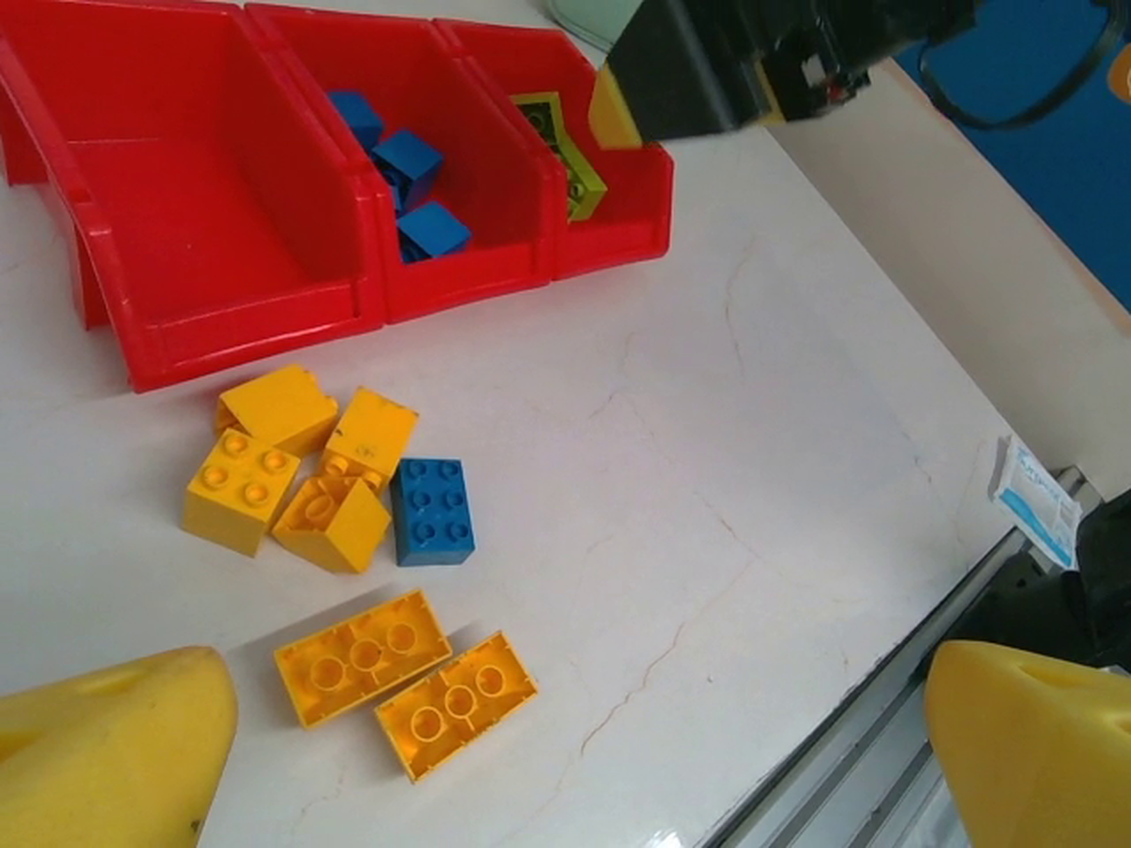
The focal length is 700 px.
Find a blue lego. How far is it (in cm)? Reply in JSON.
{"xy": [426, 490], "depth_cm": 32.5}
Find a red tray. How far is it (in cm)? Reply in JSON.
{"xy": [218, 202], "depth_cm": 38.1}
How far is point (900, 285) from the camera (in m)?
0.80
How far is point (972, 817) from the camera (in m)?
0.08
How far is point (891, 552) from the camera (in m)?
0.49
